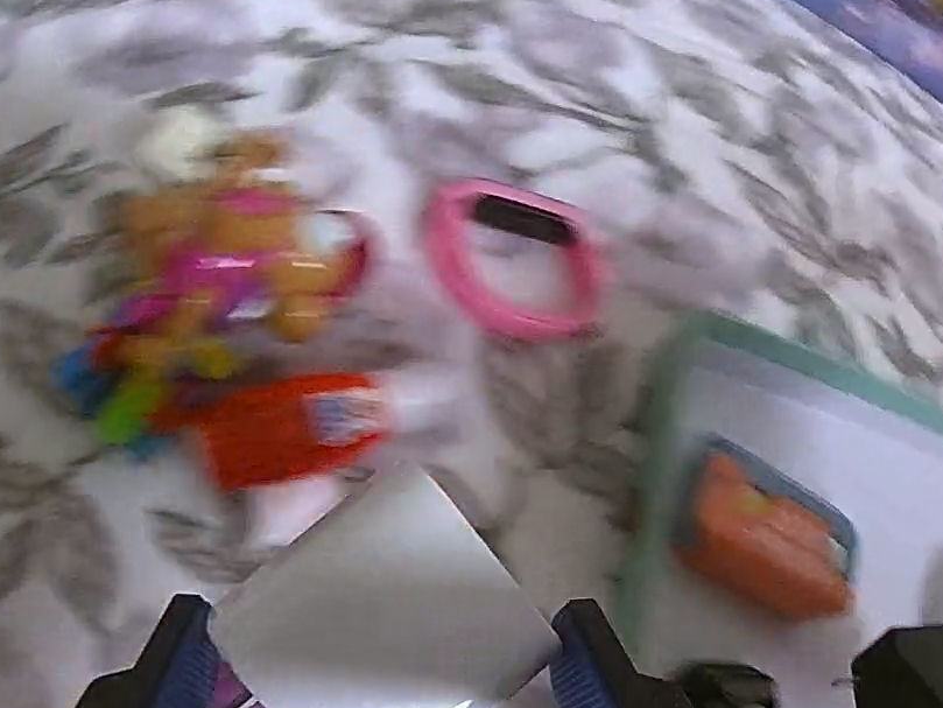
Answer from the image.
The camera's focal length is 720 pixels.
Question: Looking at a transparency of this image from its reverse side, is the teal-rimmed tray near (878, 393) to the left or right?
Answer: left

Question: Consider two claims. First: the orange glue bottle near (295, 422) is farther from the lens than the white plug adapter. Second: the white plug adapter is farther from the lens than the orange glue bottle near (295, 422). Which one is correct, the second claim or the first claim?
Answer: the first claim

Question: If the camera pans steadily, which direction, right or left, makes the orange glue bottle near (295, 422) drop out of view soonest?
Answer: right

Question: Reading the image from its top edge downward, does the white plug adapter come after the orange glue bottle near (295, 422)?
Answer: yes

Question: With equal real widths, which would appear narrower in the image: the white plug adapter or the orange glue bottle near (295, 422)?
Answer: the orange glue bottle

